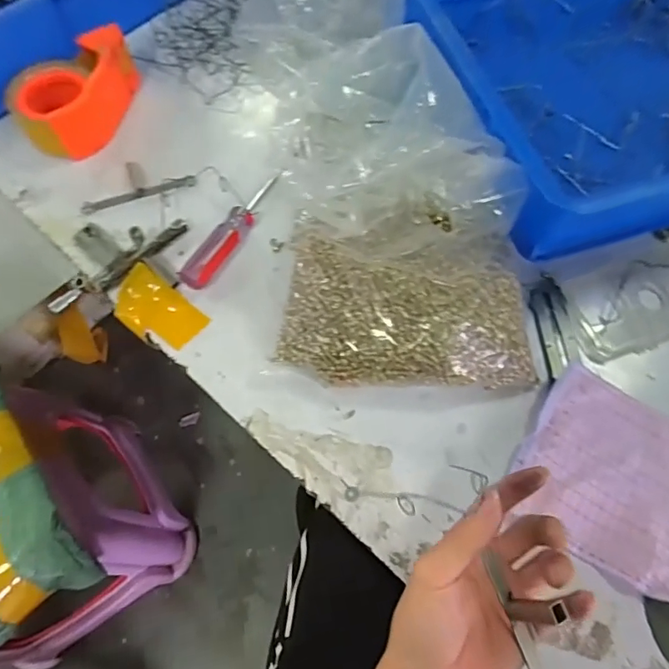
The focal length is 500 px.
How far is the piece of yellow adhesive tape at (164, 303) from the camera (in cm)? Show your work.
Edge pixels: (123, 280), (189, 342)
True span across the line of sight ≈ 8.4 cm
Apparent span = √((189 − 123)² + (342 − 280)²) = 91 px
Distance = focal length × true span / apparent span = 500 × 8.4 / 91 = 46.2 cm
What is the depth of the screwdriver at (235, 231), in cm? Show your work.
Edge pixels: (279, 174), (184, 284)
True span across the line of sight ≈ 14.3 cm
Apparent span = √((279 − 184)² + (284 − 174)²) = 145 px
Distance = focal length × true span / apparent span = 500 × 14.3 / 145 = 49.3 cm
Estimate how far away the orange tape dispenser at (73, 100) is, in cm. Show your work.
Edge pixels: (24, 132), (134, 62)
True span across the line of sight ≈ 14.2 cm
Apparent span = √((134 − 24)² + (132 − 62)²) = 130 px
Distance = focal length × true span / apparent span = 500 × 14.2 / 130 = 54.6 cm
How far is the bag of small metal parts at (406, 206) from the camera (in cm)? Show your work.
Edge pixels: (406, 26), (406, 384)
True span across the line of sight ≈ 32.4 cm
Apparent span = 384 − 26 = 358 px
Distance = focal length × true span / apparent span = 500 × 32.4 / 358 = 45.3 cm
